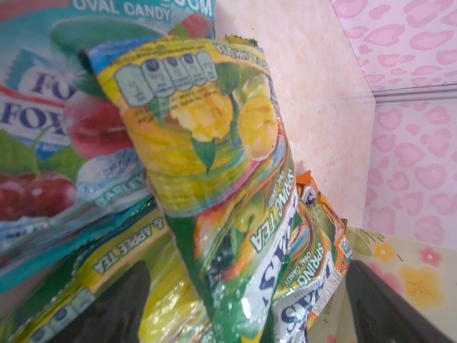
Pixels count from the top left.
**Quick check: fingertips to the green-yellow snack pouch seen at (189, 90), along the approach axis, how far?**
1.9 centimeters

**Quick check: fingertips to the bag seen at (45, 170), along the approach axis, how far?**
0.7 centimeters

**Compute the lateral displacement of the bag seen at (45, 170) from the center of the fingertips.**
7.2 centimeters left

**Find the gripper displacement, left-right and up-down in the camera view, that aligns it with the green-yellow snack pouch seen at (189, 90).**
2.0 centimeters left, 7.0 centimeters up

**State the up/down offset of the bag seen at (45, 170) from the gripper's pointing line in the gripper's own frame.**
4.6 centimeters up

